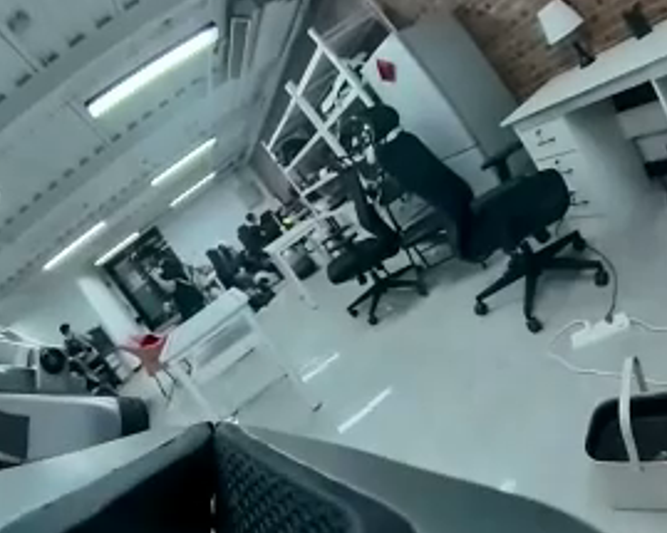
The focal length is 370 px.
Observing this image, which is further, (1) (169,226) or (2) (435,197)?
(1) (169,226)

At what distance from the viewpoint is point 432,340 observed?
209.3 cm

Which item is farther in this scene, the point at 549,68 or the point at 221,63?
the point at 221,63

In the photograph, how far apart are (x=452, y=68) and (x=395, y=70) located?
34.7 cm

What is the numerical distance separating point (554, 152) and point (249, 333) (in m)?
1.845

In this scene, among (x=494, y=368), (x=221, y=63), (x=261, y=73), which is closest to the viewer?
(x=494, y=368)

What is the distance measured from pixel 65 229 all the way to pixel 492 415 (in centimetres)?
478.7

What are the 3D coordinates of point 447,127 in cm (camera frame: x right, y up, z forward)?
(73.2, 84.1, 231.1)

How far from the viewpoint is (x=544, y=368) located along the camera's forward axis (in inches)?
55.92

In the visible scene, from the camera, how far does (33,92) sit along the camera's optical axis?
5.984 feet

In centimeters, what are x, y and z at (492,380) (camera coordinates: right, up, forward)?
(66.2, -45.9, 154.7)

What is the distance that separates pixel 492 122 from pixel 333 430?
6.561 ft

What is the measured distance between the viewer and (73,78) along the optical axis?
192.7 centimetres

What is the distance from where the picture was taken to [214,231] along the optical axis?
4.751m

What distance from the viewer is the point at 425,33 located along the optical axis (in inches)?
84.04

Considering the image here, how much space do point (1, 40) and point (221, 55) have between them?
8.250ft

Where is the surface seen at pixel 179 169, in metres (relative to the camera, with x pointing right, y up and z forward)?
(-1.983, 1.298, 4.554)

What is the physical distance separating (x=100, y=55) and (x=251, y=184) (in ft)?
9.831

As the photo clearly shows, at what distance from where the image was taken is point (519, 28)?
6.677 ft

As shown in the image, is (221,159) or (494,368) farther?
(221,159)

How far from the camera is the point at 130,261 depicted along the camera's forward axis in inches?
171.23

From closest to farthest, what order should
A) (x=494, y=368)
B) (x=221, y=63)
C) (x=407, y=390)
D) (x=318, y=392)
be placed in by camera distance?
(x=494, y=368)
(x=407, y=390)
(x=318, y=392)
(x=221, y=63)

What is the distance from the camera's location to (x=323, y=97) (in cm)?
345.0
